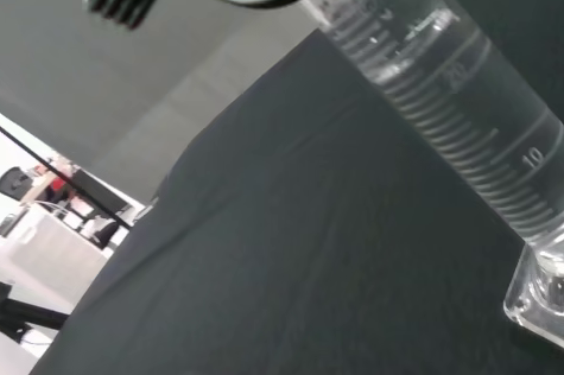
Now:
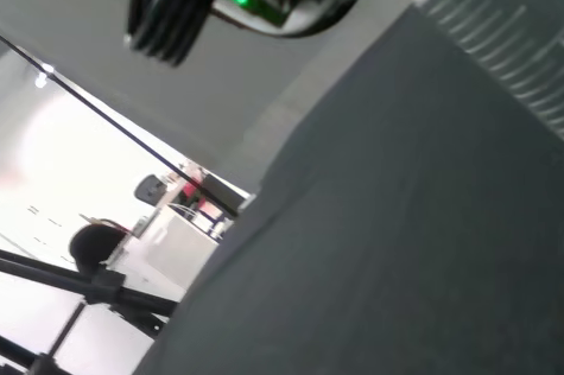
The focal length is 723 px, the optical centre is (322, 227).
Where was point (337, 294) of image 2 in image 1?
[267, 327]
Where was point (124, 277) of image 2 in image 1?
[9, 287]
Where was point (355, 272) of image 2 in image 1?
[284, 306]
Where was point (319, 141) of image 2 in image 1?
[225, 160]
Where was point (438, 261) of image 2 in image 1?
[374, 306]
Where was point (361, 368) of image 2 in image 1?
out of view
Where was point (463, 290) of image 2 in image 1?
[402, 337]
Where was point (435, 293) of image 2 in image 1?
[373, 337]
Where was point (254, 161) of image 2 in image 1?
[136, 162]
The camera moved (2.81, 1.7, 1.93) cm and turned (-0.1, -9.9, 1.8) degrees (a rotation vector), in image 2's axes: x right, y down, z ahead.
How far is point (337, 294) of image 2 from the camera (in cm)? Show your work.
Match in image 1: (267, 327)
Lens distortion: small
Corrected for the turn = (267, 327) rotated by (0.1, 9.9, -1.8) degrees = (395, 326)
Parallax in x = 395 − 337 = 58 px
Pixels from centre = 395 − 322 = 73 px
Depth = (focal length × move right − pixels from centre × move ahead) ÷ parallax = (723 × 2.81 − 73 × 1.93) ÷ 58 = (2031.63 − 140.89) ÷ 58 = 1890.74 ÷ 58 = 32.6 cm
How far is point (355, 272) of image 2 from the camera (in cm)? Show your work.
Match in image 1: (284, 306)
Lens distortion: small
Corrected for the turn = (284, 306) rotated by (0.1, 9.9, -1.8) degrees = (412, 304)
Parallax in x = 412 − 355 = 57 px
Pixels from centre = 412 − 322 = 90 px
Depth = (focal length × move right − pixels from centre × move ahead) ÷ parallax = (723 × 2.81 − 90 × 1.93) ÷ 57 = (2031.63 − 173.7) ÷ 57 = 1857.93 ÷ 57 = 32.6 cm
